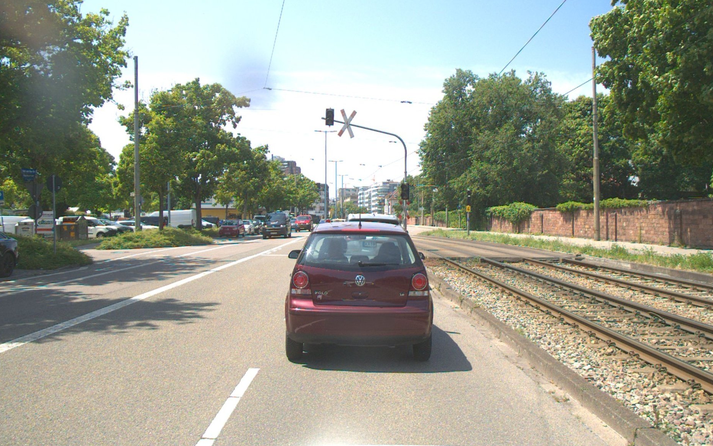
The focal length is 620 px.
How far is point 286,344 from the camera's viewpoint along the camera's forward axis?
6.78 metres

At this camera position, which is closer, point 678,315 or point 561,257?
point 678,315

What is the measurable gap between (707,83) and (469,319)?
15330 millimetres

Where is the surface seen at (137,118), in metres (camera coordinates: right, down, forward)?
(-13.12, -5.98, 37.02)

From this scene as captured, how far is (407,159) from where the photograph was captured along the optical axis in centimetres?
2927

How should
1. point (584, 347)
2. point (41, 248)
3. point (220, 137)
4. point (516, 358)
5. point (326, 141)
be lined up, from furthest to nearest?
point (326, 141) → point (220, 137) → point (41, 248) → point (584, 347) → point (516, 358)

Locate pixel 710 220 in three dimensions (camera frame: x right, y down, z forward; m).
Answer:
(14.61, -0.10, 25.22)

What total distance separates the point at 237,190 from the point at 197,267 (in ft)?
173

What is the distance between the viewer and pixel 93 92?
68.8ft

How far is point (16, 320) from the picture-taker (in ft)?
30.0

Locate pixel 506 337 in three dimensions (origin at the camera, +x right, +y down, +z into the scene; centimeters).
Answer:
(199, 144, 814)

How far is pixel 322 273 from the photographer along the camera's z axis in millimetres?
6260

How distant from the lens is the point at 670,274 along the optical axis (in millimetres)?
16909

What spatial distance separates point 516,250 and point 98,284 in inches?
719

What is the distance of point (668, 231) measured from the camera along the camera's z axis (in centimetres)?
2865

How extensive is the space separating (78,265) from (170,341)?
1601 centimetres

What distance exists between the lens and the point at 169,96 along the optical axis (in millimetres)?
39479

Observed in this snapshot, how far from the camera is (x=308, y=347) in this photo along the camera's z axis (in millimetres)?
6193

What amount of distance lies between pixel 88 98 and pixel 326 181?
4388 centimetres

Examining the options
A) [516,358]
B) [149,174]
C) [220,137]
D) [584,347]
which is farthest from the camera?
[220,137]

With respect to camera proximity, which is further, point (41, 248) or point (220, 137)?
point (220, 137)

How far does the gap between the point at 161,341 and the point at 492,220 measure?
60.7 m

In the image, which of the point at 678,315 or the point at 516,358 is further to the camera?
the point at 678,315
